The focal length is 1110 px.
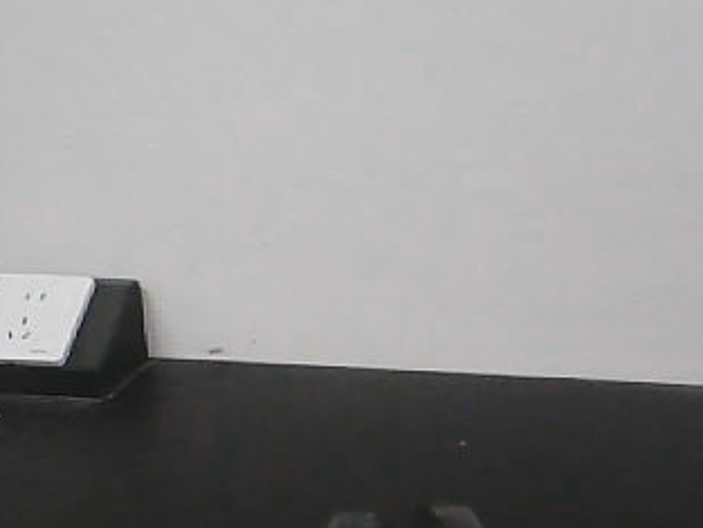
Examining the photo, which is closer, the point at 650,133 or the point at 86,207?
the point at 650,133

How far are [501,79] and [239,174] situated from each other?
218mm

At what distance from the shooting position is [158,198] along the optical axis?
2.972 ft

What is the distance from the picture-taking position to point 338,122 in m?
0.854

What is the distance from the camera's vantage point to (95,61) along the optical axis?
87.8 cm

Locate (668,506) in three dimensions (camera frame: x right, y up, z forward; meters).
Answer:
(0.196, -0.150, 0.679)

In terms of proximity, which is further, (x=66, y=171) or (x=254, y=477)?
(x=66, y=171)

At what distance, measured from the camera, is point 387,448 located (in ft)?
2.505

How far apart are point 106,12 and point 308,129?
0.174 meters

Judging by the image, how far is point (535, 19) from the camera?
2.629ft

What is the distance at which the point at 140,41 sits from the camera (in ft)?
2.838

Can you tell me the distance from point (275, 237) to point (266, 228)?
10mm

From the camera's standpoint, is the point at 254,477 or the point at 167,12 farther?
the point at 167,12

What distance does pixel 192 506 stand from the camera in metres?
0.695

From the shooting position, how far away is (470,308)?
882 mm

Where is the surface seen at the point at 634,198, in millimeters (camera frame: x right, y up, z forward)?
(212, 49, 829)

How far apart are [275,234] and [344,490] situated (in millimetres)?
258

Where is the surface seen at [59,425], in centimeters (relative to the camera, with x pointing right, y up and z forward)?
(-21.2, -11.8, 81.8)

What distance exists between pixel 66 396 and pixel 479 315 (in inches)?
12.89

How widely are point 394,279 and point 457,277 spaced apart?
0.166 ft

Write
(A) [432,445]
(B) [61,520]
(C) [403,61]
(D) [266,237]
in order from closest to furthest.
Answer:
(B) [61,520], (A) [432,445], (C) [403,61], (D) [266,237]

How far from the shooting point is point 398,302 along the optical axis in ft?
2.929

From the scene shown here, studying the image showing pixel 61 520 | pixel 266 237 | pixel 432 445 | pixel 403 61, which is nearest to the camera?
pixel 61 520
